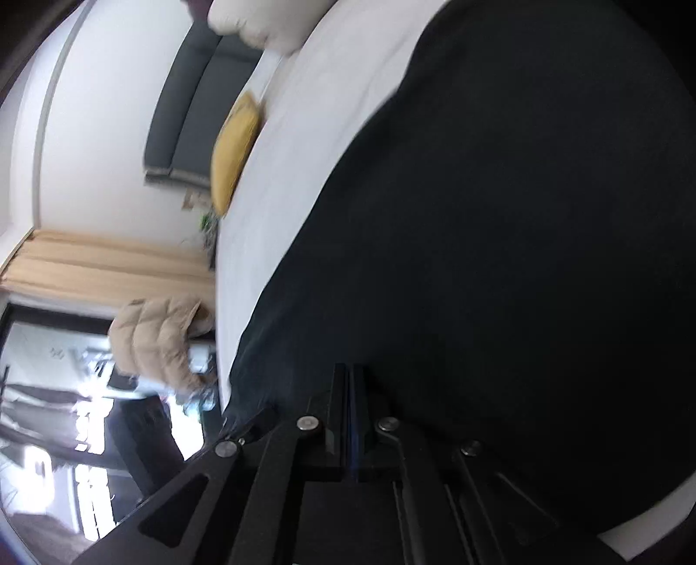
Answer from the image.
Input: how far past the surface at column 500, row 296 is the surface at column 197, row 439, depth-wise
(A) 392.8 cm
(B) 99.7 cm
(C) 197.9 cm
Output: C
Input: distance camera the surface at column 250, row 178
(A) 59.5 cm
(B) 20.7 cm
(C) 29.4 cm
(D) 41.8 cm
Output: A
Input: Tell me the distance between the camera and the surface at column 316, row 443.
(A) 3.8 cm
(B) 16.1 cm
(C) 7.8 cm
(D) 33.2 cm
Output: C
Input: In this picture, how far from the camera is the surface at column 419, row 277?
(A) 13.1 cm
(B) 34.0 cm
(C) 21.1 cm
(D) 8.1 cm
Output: A
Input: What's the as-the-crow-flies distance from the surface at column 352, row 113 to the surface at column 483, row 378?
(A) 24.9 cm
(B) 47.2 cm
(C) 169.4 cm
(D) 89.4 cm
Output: A
